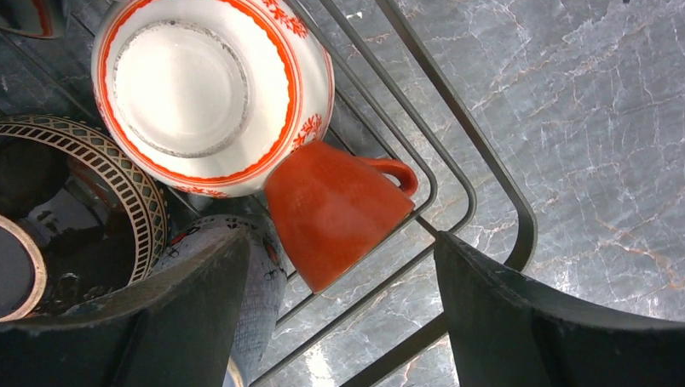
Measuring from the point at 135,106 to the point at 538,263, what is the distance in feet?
0.89

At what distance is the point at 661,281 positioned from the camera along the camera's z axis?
0.28m

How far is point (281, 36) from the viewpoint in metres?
0.15

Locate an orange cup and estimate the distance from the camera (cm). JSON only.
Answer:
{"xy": [335, 209], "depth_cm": 15.1}

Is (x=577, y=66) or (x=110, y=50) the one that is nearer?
(x=110, y=50)

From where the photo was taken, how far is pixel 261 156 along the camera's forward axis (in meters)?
0.15

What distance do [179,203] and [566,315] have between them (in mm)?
214

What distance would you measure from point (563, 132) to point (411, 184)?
0.12 metres

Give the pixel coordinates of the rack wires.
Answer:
(470, 188)

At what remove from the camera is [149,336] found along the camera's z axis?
7.1 centimetres

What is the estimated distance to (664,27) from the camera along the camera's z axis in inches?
8.85

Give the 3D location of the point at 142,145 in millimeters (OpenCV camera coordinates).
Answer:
(-81, -19, 149)

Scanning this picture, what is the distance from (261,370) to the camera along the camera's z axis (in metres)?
0.27

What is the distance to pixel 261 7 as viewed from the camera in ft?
0.47

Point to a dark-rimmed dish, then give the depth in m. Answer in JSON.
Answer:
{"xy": [92, 202], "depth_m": 0.167}

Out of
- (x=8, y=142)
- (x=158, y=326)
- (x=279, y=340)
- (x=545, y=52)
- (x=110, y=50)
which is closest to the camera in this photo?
(x=158, y=326)

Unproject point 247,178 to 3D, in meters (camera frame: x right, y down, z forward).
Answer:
(-0.040, -0.007, 0.157)

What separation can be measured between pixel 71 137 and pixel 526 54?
0.25 meters

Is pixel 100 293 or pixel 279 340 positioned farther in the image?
pixel 279 340

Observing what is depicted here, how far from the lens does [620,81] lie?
0.23 m

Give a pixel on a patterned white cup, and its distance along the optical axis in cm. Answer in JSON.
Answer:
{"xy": [264, 291], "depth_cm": 17.1}
